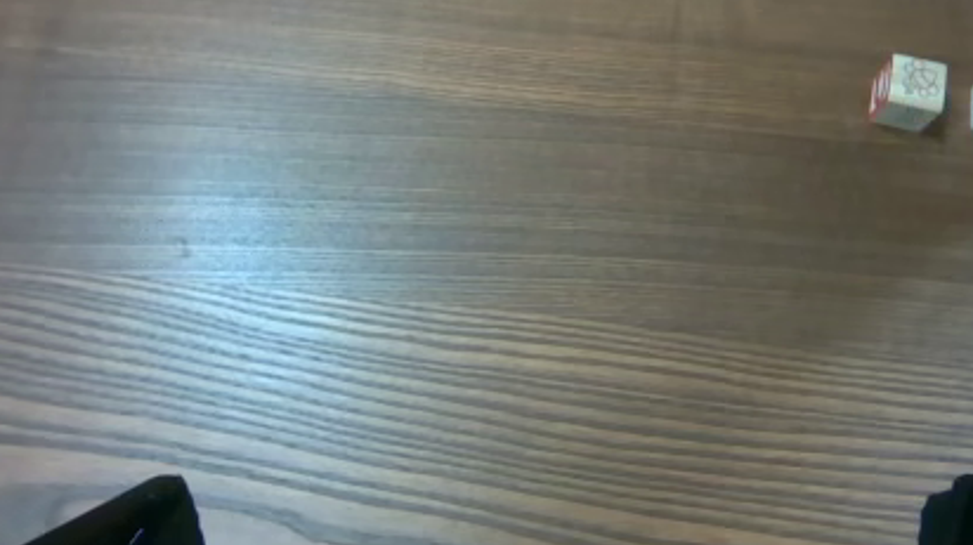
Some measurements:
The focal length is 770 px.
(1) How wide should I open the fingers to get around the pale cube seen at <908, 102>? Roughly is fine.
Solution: Something like 4 cm.
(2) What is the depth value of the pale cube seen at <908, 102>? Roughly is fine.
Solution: 41 cm from the camera.
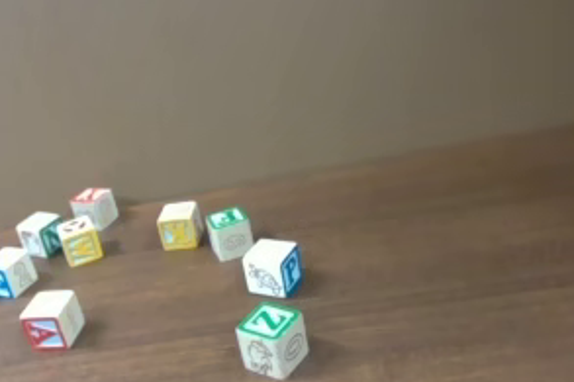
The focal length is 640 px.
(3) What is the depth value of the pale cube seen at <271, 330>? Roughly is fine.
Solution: 37 cm from the camera.
